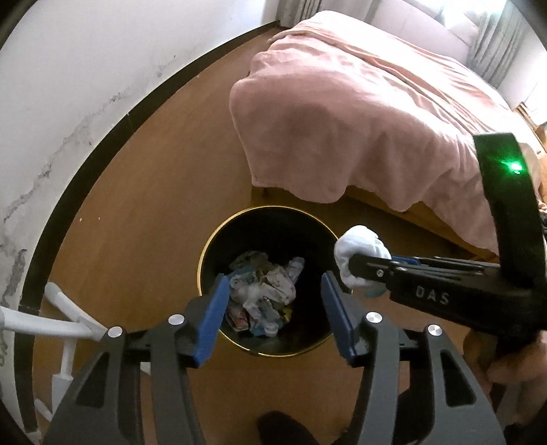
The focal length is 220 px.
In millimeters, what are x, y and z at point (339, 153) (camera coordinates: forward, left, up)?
(321, -104, 110)

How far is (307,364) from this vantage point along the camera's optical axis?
1.641ft

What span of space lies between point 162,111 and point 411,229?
1229mm

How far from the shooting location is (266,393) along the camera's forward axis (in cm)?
44.4

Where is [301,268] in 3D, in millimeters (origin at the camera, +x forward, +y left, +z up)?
(486, -65, -104)

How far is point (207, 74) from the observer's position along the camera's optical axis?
105.8 cm

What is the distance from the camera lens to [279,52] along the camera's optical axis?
0.306 meters

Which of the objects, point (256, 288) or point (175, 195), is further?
point (175, 195)

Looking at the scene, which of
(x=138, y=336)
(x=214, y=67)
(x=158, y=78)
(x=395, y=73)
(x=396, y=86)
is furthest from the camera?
(x=214, y=67)

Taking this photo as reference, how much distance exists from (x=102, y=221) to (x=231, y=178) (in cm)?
48.8

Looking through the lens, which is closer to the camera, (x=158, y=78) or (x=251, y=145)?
(x=251, y=145)

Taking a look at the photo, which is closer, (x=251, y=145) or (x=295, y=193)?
(x=251, y=145)

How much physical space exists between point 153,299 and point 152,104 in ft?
2.805

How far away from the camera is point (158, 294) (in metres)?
0.512

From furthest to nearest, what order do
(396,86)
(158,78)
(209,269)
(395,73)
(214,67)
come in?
(214,67) → (158,78) → (395,73) → (396,86) → (209,269)

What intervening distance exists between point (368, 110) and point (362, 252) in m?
0.218

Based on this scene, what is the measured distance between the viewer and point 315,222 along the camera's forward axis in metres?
0.388

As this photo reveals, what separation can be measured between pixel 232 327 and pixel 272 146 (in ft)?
1.137

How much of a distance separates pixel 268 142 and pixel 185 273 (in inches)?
16.57

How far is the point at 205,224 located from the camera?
0.634 meters

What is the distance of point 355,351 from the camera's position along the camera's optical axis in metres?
0.065

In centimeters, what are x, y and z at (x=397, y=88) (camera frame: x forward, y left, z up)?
(40.1, -31.4, 33.9)

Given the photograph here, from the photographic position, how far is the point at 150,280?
0.526 metres
